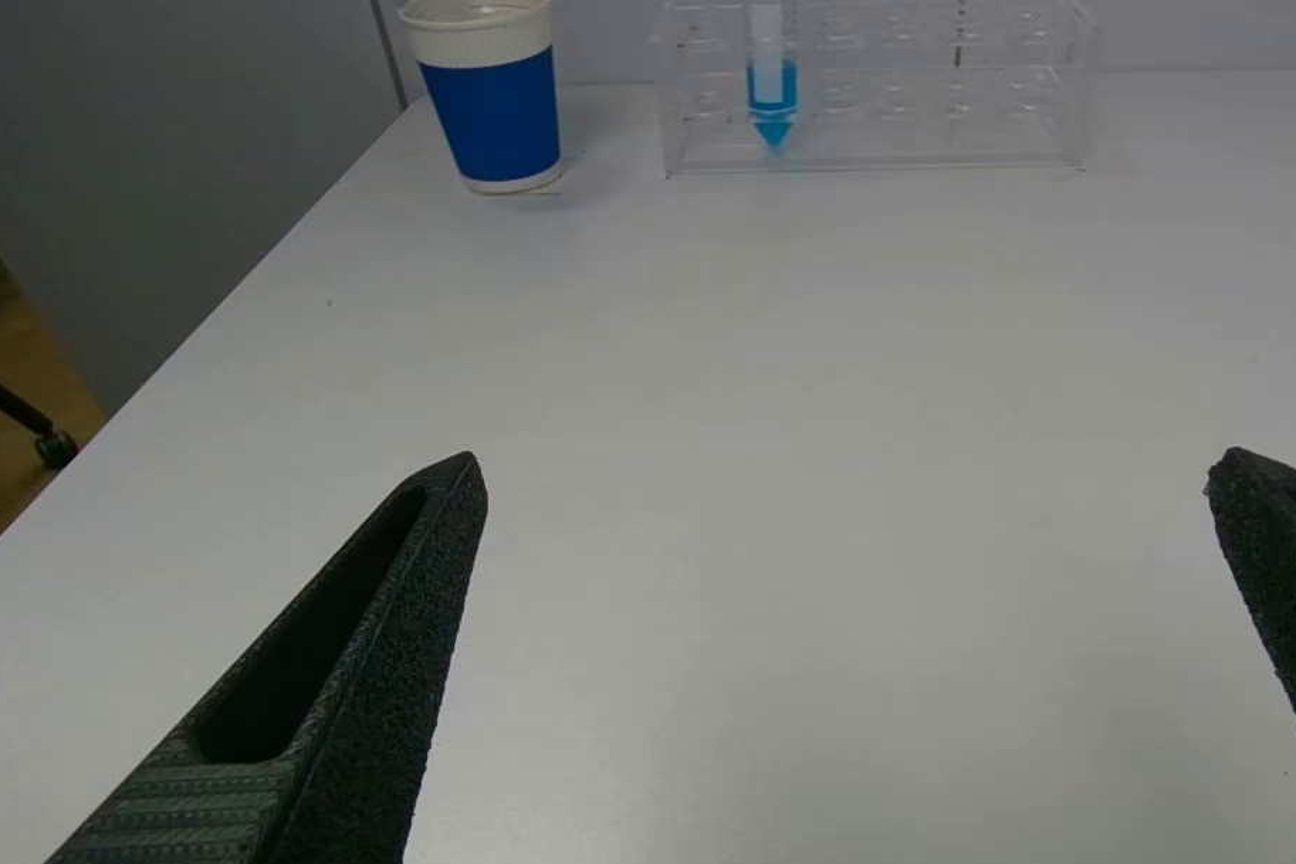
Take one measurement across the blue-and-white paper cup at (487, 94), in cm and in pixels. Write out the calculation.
Actual span: about 6.7 cm
Opposite edges: (432, 99), (555, 89)
Span in the image = sqrt((555 - 432)^2 + (99 - 89)^2) = 123 px
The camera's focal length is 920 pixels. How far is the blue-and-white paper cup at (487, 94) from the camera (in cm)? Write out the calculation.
Depth = focal length * actual span / span in the image = 920 * 6.7 / 123 = 50.1 cm
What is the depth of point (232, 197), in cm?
80.2
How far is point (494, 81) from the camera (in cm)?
49.0
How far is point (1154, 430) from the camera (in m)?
0.345
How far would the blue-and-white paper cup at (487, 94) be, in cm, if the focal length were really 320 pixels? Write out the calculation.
Depth = focal length * actual span / span in the image = 320 * 6.7 / 123 = 17.4 cm
